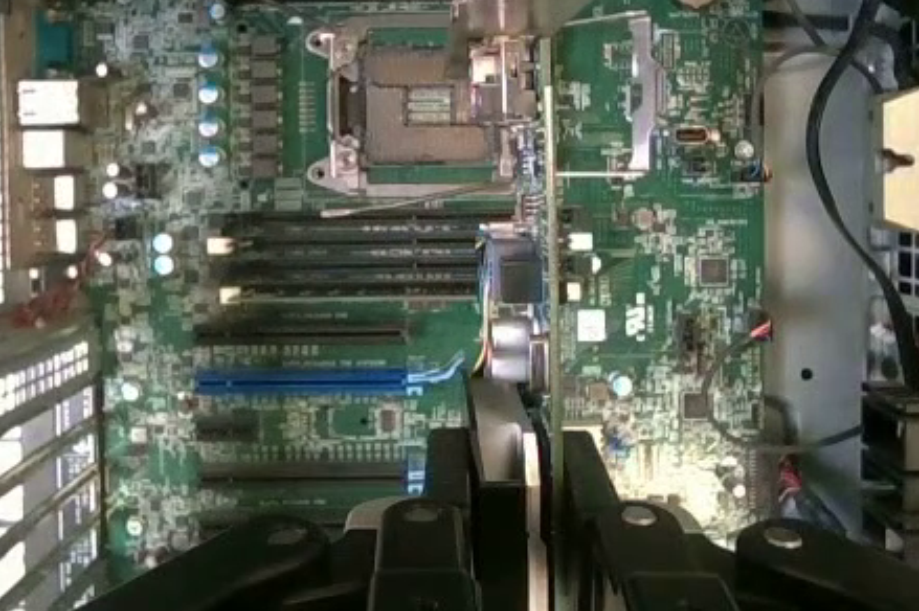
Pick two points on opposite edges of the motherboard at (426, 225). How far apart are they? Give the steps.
Actual span ~ 27.8 cm
Opposite edges: (93, 239), (760, 213)
Apparent span = sqrt((760 - 93)**2 + (239 - 213)**2) = 668 px
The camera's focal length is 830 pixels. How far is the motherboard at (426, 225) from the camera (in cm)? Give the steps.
Distance from the camera = focal length * actual span / apparent span = 830 * 27.8 / 668 = 34.5 cm
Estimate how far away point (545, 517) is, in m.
0.129
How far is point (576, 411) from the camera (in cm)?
35.1
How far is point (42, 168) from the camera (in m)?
0.323
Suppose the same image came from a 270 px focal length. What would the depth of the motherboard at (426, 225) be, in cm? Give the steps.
Distance from the camera = focal length * actual span / apparent span = 270 * 27.8 / 668 = 11.2 cm
